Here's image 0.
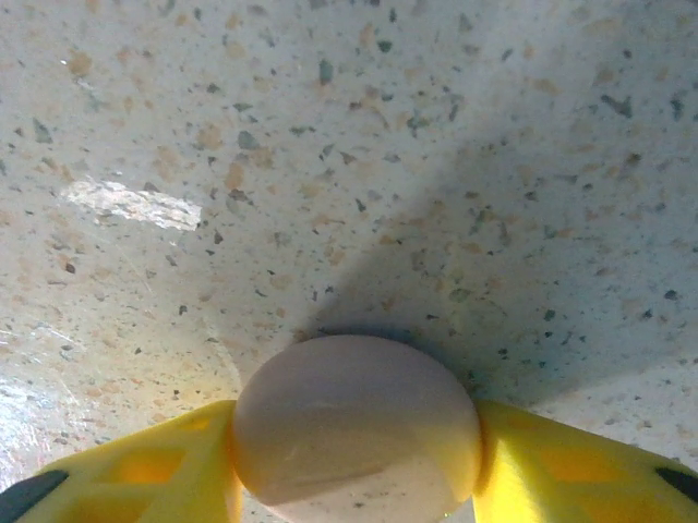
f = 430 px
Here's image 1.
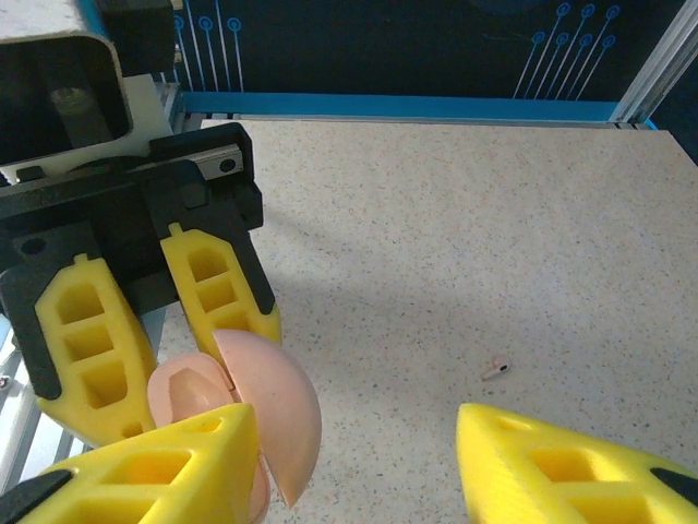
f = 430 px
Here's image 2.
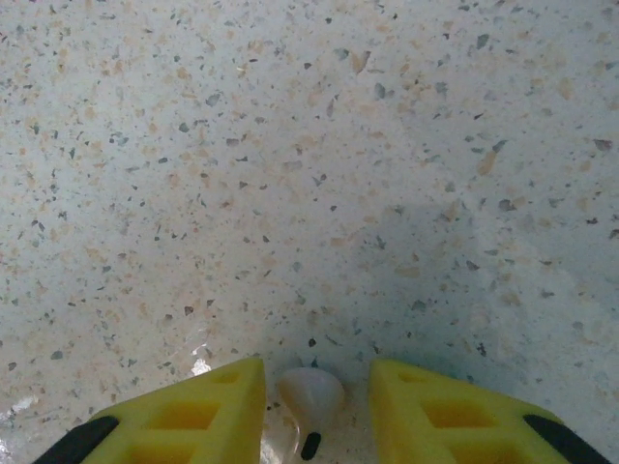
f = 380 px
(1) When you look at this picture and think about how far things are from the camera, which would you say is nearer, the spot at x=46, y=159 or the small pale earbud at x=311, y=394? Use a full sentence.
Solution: Out of the spot at x=46, y=159 and the small pale earbud at x=311, y=394, closest to the camera is the small pale earbud at x=311, y=394.
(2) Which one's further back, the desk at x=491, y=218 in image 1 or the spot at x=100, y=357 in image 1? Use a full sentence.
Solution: As for the desk at x=491, y=218 in image 1 and the spot at x=100, y=357 in image 1, the farther away is the desk at x=491, y=218 in image 1.
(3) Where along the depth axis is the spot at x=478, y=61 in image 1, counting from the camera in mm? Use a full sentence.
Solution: Measured from the camera, the spot at x=478, y=61 in image 1 is 640 millimetres away.
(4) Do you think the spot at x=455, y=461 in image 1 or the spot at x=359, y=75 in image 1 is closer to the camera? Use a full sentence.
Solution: In the depth comparison of the spot at x=455, y=461 in image 1 and the spot at x=359, y=75 in image 1, the closer one is the spot at x=455, y=461 in image 1.
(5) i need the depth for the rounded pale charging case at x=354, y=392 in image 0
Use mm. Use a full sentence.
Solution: The rounded pale charging case at x=354, y=392 in image 0 sits 71 millimetres from the camera.
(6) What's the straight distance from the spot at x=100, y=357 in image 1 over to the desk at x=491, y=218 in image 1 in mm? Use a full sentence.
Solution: The distance of the spot at x=100, y=357 in image 1 from the desk at x=491, y=218 in image 1 is about 473 millimetres.
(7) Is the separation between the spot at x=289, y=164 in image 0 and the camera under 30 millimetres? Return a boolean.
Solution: false
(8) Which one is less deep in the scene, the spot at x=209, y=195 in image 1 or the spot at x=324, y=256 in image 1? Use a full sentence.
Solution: The nearer to the camera, of the spot at x=209, y=195 in image 1 and the spot at x=324, y=256 in image 1, is the spot at x=209, y=195 in image 1.
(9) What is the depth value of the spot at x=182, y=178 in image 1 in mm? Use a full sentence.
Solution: The spot at x=182, y=178 in image 1 is at a depth of 136 millimetres.
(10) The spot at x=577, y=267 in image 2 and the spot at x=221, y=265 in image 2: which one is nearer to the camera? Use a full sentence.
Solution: Between the spot at x=577, y=267 in image 2 and the spot at x=221, y=265 in image 2, the one that comes first in depth is the spot at x=577, y=267 in image 2.
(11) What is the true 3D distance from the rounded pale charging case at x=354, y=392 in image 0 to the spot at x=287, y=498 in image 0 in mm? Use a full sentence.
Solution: Measured point to point, the rounded pale charging case at x=354, y=392 in image 0 and the spot at x=287, y=498 in image 0 are 25 millimetres apart.
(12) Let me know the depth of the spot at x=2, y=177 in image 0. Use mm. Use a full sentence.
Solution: The spot at x=2, y=177 in image 0 lies at roughly 71 millimetres from the camera.
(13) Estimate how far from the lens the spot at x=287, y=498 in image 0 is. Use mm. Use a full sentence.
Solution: Along the camera's viewing axis, the spot at x=287, y=498 in image 0 is 78 millimetres out.
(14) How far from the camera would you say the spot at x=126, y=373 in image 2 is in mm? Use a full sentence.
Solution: The spot at x=126, y=373 in image 2 appears at a camera distance of 112 millimetres.
